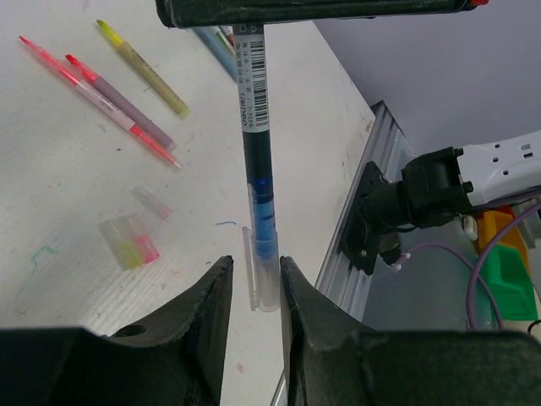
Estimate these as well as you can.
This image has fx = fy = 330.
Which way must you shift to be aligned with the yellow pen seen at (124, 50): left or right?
Left
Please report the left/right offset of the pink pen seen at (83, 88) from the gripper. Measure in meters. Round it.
0.14 metres left
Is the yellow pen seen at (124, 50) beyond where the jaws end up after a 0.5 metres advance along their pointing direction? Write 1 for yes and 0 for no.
0
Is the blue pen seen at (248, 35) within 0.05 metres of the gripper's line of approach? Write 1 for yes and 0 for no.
0
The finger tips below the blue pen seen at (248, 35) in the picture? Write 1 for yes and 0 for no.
1
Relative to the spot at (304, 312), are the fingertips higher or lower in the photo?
Higher
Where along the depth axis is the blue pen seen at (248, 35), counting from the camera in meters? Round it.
Around 0.09 metres
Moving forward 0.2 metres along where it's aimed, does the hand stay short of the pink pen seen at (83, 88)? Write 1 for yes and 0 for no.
0
